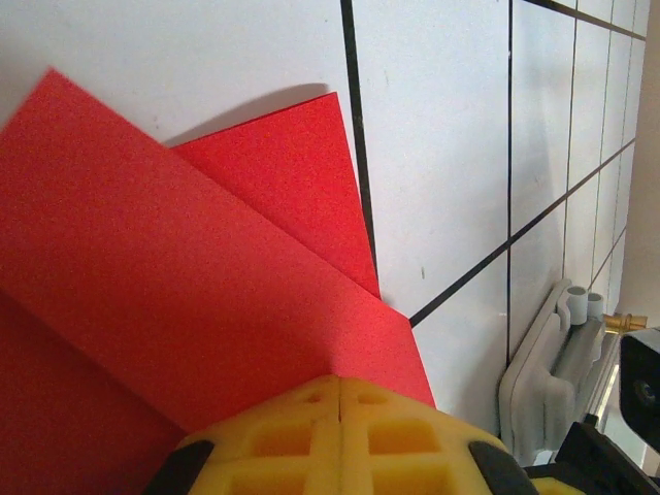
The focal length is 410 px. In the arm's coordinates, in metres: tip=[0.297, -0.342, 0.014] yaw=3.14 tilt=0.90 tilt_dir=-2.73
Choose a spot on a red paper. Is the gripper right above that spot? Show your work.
Red paper: at (283, 162)
Where the gripper would land: (320, 392)
Error right in the picture ≈ -0.011 m
Error up in the picture ≈ 0.053 m
Picture right, in the arm's axes = (cos(yaw), sin(yaw)) = (cos(3.14), sin(3.14)) = (-1.000, 0.002)
Picture up, in the arm's axes = (-sin(yaw), cos(yaw)) = (-0.002, -1.000)
Move = error right × picture right + error up × picture up = -0.011 × (-1.000, 0.002) + 0.053 × (-0.002, -1.000) = (0.011, -0.053) m
Target = tip + move = (0.297, -0.342) + (0.011, -0.053) = (0.308, -0.395) m
Distance to move = √(0.011² + (-0.053)²) = 0.054 m
Lined up (within 0.02 m)? 0.054 ≥ 0.02, so no
